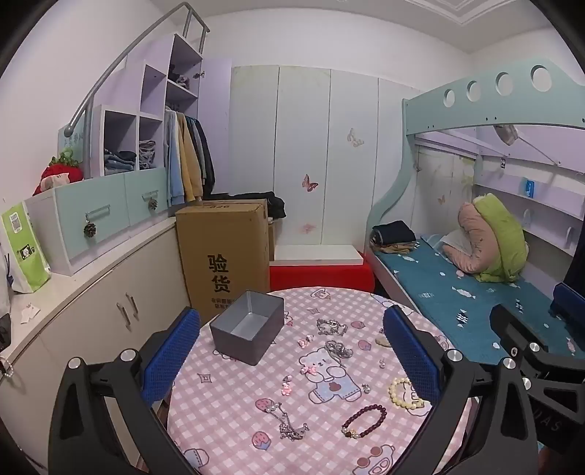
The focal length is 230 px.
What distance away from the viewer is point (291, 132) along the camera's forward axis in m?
1.55

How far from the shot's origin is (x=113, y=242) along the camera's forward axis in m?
0.70

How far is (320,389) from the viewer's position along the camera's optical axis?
32.0 centimetres

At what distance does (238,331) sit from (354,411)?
0.29 metres

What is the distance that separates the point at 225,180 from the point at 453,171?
1.99m

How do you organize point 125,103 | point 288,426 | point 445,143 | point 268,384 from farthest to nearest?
point 445,143, point 125,103, point 268,384, point 288,426

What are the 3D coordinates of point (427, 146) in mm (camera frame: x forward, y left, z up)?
(1543, -1135, 835)

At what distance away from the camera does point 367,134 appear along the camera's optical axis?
5.109 feet

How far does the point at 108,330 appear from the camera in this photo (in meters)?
0.52

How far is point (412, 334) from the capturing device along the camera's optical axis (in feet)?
0.26

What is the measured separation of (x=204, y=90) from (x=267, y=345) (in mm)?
1748

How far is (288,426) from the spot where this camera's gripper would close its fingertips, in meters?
0.26

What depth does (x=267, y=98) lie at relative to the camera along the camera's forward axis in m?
1.45

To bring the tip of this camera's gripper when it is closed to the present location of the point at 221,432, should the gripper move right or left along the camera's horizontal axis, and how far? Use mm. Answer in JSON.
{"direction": "left", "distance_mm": 106}

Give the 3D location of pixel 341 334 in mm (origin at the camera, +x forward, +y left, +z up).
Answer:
(450, -102, -191)

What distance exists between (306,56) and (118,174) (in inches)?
62.40

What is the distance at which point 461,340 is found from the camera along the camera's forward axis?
0.70 m

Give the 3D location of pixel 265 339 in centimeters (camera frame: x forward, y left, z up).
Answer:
(39.7, 5.3, -17.7)

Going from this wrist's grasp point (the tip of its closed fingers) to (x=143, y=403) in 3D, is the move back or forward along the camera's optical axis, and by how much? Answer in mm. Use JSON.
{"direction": "back", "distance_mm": 91}

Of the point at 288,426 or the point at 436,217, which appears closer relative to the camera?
the point at 288,426

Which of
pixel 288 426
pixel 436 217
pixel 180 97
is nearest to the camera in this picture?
pixel 288 426

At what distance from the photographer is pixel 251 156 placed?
160.6cm

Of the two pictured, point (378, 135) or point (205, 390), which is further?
point (378, 135)

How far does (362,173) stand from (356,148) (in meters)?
0.20

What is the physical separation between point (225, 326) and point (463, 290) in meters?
1.32

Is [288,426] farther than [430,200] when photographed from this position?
No

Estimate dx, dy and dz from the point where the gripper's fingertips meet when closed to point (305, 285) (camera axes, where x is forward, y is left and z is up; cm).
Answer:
(144.1, -8.0, -24.9)
